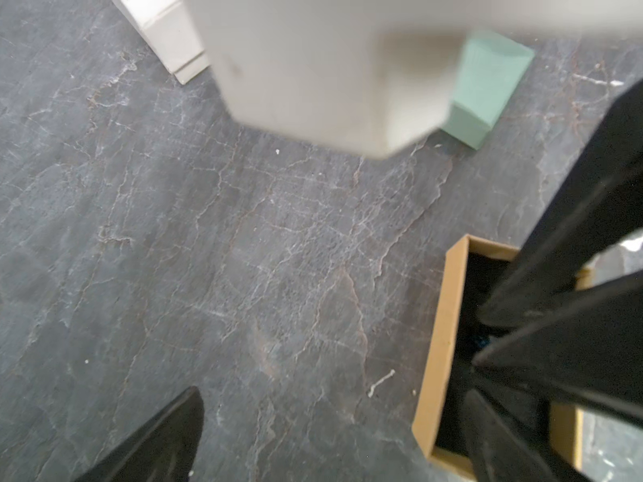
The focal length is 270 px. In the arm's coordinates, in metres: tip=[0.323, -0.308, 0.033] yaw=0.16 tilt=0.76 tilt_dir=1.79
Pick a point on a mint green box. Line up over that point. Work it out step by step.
Mint green box: pixel (494, 59)
Spot straight below the gripper: (339, 380)
Gap right in the image ~ 0.082 m
Gap up in the image ~ 0.144 m
Image right, in the arm's axes = (cos(yaw), sin(yaw)) = (cos(0.16), sin(0.16)) = (0.987, 0.159)
Image up, in the arm's axes = (-sin(yaw), cos(yaw)) = (-0.159, 0.987)
Move = gap right * image right + gap up * image up = 0.082 * (0.987, 0.159) + 0.144 * (-0.159, 0.987) = (0.058, 0.155) m
Goal = tip + move = (0.323, -0.308) + (0.058, 0.155) = (0.381, -0.153) m
Distance to move = sqrt(0.058**2 + 0.155**2) = 0.165 m
Lined up before the move (within 0.02 m)? 0.165 >= 0.02, so no
